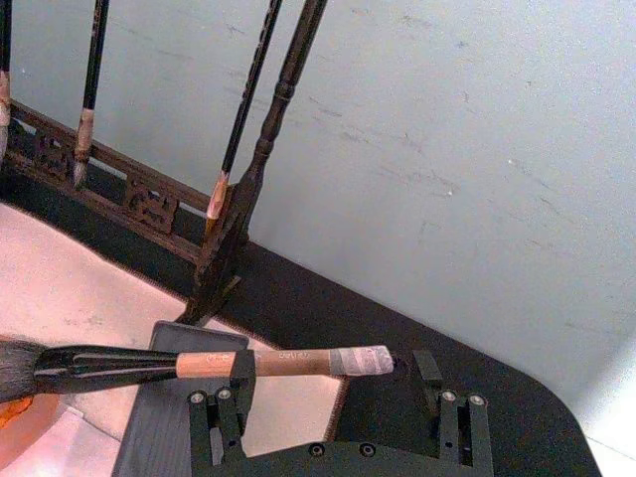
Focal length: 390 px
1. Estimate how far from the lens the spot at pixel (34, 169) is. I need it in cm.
roughly 33.8 centimeters
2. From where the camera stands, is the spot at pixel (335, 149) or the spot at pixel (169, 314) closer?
the spot at pixel (169, 314)
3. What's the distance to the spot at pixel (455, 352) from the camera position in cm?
roughly 43.6 centimeters
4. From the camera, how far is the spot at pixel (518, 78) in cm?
roughly 35.8 centimeters
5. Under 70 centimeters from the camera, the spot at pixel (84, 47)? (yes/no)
yes
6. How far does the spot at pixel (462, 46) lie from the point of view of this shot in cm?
roughly 36.2 centimeters
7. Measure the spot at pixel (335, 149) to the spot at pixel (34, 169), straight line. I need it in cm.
roughly 28.4 centimeters
